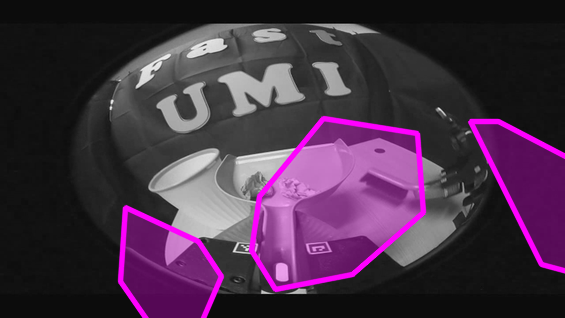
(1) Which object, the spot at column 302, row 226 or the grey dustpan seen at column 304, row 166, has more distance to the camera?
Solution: grey dustpan seen at column 304, row 166
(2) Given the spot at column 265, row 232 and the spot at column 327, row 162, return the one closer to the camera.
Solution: spot at column 265, row 232
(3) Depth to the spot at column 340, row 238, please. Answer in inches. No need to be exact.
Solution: 3
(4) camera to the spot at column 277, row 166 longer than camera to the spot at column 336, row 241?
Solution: Yes.
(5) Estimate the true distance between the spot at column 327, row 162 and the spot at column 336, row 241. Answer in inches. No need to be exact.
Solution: 6
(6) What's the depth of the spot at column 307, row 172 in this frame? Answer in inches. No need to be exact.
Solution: 8
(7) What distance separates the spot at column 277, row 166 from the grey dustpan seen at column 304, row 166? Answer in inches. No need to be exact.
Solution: 2
